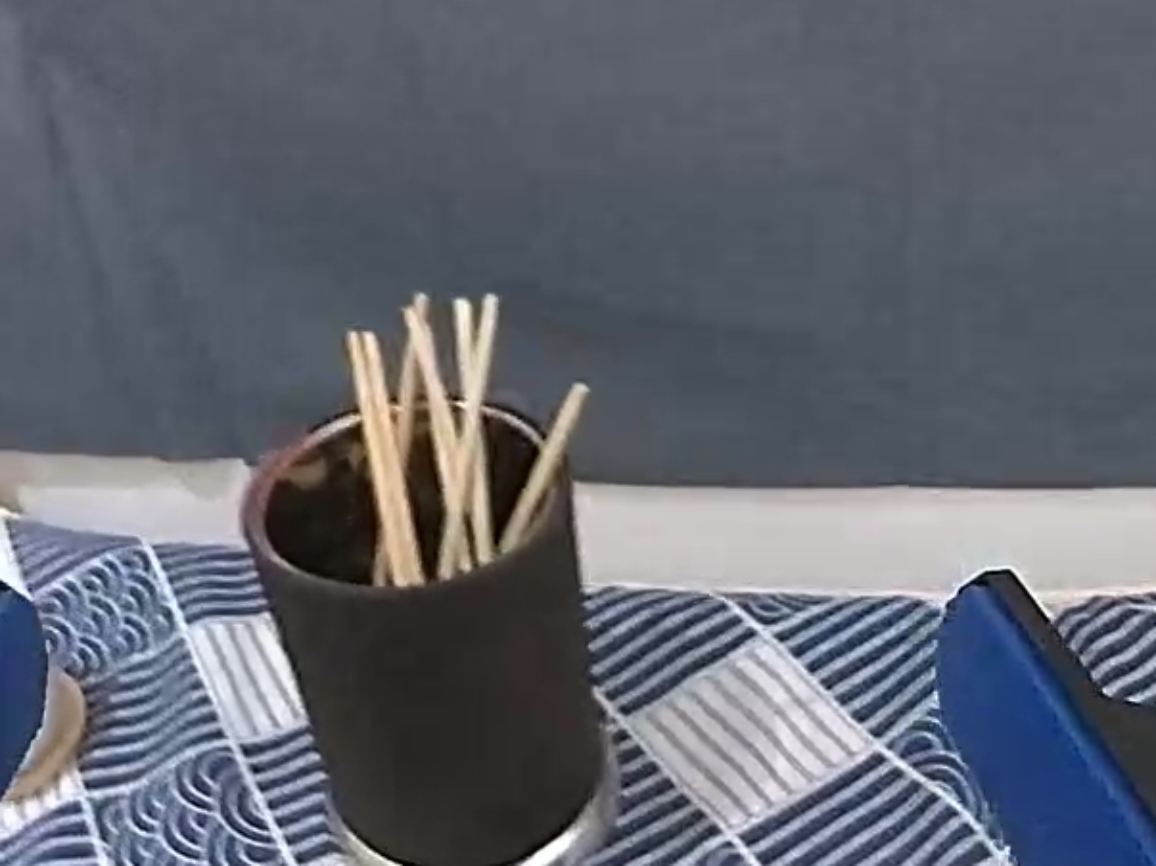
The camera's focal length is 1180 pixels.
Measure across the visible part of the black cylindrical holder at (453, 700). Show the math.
Actual size ≈ 9.6 cm
Opposite edges: (297, 678), (585, 634)
Apparent size = √((585 − 297)² + (678 − 634)²) = 291 px
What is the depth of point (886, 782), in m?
0.41
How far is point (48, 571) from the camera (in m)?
0.59
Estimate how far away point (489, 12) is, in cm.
48.5
